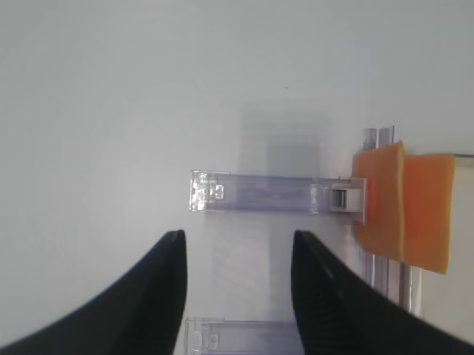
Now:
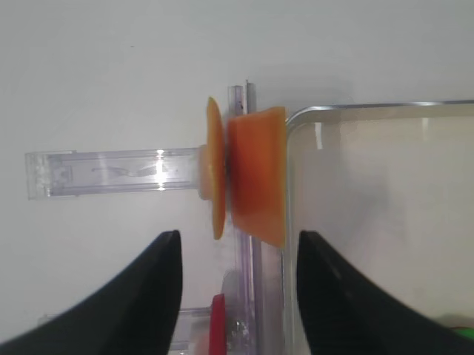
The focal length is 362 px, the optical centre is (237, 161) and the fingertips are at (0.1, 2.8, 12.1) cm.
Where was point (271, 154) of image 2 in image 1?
[441, 191]
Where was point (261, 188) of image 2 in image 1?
[422, 219]
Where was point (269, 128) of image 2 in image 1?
[439, 169]
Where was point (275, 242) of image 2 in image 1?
[435, 268]
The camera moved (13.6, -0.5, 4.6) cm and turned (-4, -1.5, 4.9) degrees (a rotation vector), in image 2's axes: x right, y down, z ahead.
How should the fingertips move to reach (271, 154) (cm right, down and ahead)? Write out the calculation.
Match in image 1: (441, 191)
Lens distortion: small
Corrected for the turn = (441, 191) rotated by (4, 1.5, -4.9) degrees = (454, 148)
Parallax in x = 454 - 271 = 183 px
Pixels from centre = 454 - 237 = 217 px
Depth = (focal length * move right - pixels from centre * move ahead) / parallax = (362 * 13.6 - 217 * 4.6) / 183 = (4923.2 - 998.2) / 183 = 3925 / 183 = 21.4 cm
Right of the camera = (x - centre x) * depth / focal length = (271 - 237) * 21.4 / 362 = 2.0 cm
Down from the camera = (y - centre y) * depth / focal length = (154 - 161) * 21.4 / 362 = -0.4 cm
From the fingertips = (right, down, depth) - fingertips = (2.0, -0.4, 21.4) - (0.1, 2.8, 12.1) = (1.9, -3.2, 9.3) cm
Would the fingertips close on that exact spot? no
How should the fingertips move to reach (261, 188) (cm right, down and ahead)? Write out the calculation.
Match in image 1: (422, 219)
Lens distortion: small
Corrected for the turn = (422, 219) rotated by (4, 1.5, -4.9) degrees = (436, 178)
Parallax in x = 436 - 261 = 175 px
Pixels from centre = 436 - 237 = 199 px
Depth = (focal length * move right - pixels from centre * move ahead) / parallax = (362 * 13.6 - 199 * 4.6) / 175 = (4923.2 - 915.4) / 175 = 4007.8 / 175 = 22.9 cm
Right of the camera = (x - centre x) * depth / focal length = (261 - 237) * 22.9 / 362 = 1.5 cm
Down from the camera = (y - centre y) * depth / focal length = (188 - 161) * 22.9 / 362 = 1.7 cm
From the fingertips = (right, down, depth) - fingertips = (1.5, 1.7, 22.9) - (0.1, 2.8, 12.1) = (1.4, -1.1, 10.8) cm
Would the fingertips close on that exact spot? no
